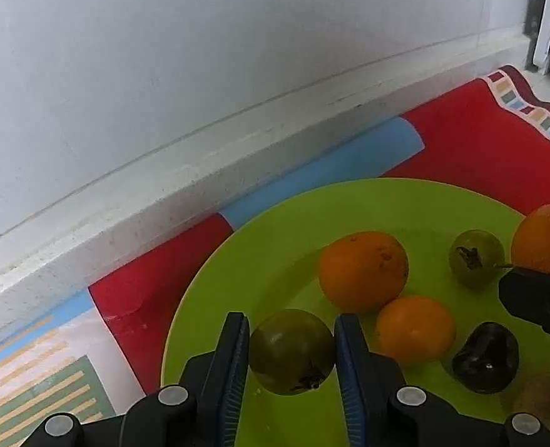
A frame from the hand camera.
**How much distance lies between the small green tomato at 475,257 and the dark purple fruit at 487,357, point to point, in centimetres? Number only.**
5.5

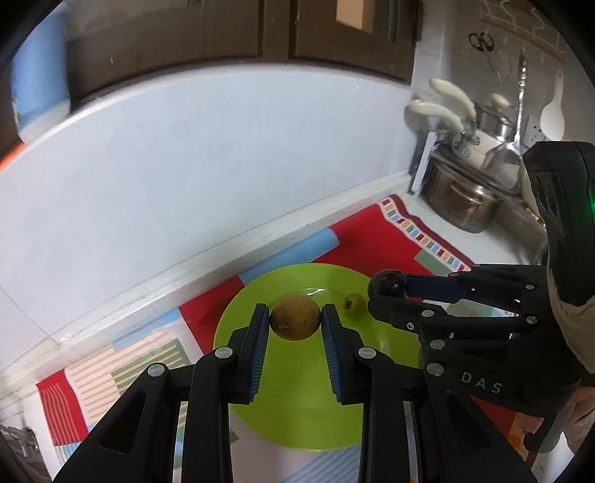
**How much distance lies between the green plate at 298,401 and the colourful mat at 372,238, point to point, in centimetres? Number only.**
26.6

